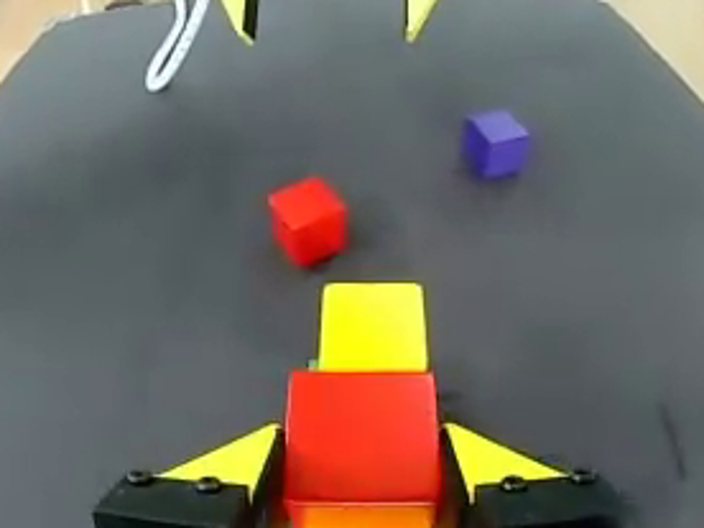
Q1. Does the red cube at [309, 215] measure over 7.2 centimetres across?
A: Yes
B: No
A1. B

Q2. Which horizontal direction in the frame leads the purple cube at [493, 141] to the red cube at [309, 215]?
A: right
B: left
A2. B

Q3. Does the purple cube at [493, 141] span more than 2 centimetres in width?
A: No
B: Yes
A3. B

